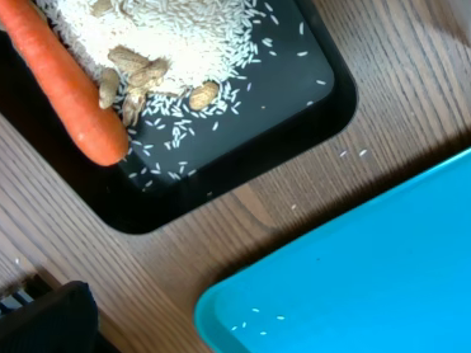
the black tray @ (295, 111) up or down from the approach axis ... down
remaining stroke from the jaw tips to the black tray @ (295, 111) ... 19.3 cm
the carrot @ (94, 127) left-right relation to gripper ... left
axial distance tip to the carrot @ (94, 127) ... 16.7 cm
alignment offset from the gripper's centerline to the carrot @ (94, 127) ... 12.3 cm left and 2.3 cm down
